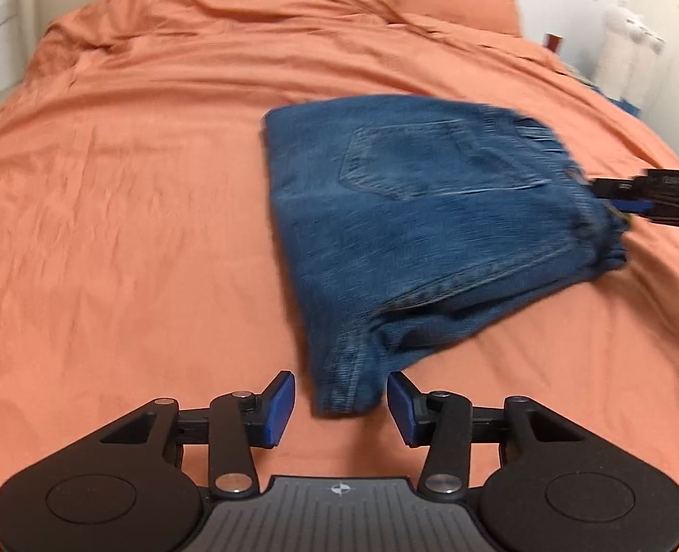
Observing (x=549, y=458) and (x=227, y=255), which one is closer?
(x=549, y=458)

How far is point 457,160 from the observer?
0.891ft

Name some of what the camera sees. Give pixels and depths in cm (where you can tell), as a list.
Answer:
- orange duvet [123, 189]: 26.9 cm
- white cat tree [625, 54]

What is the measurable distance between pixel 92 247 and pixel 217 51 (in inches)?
18.75

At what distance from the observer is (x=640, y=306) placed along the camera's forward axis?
0.776ft

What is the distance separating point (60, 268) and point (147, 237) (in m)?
0.075

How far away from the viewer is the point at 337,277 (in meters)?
0.193

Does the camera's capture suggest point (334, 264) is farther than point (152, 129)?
No

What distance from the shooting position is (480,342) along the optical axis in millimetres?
202

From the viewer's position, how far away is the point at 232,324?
7.74 inches

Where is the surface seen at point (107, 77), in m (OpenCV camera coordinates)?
(-0.391, -0.341, 0.441)

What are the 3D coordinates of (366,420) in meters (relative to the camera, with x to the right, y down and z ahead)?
(0.013, 0.071, 0.166)

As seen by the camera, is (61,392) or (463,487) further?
(61,392)

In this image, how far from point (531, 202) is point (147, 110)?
1.382 ft

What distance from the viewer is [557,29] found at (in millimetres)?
1240

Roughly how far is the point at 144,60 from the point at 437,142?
569 millimetres

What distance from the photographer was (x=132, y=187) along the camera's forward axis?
0.272 metres

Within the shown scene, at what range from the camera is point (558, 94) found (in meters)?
0.584
